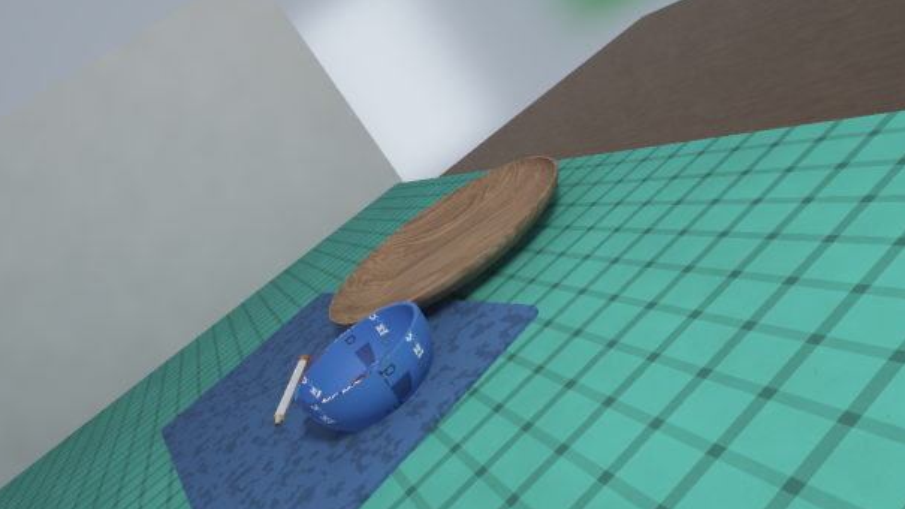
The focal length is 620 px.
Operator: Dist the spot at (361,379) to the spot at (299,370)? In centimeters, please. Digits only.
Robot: 19
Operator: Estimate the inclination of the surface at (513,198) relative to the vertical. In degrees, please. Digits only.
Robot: 77
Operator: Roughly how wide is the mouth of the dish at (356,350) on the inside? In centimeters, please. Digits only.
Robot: 9
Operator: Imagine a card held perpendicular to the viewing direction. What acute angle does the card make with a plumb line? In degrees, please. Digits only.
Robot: 17
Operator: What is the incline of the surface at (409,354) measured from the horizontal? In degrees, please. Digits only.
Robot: 84
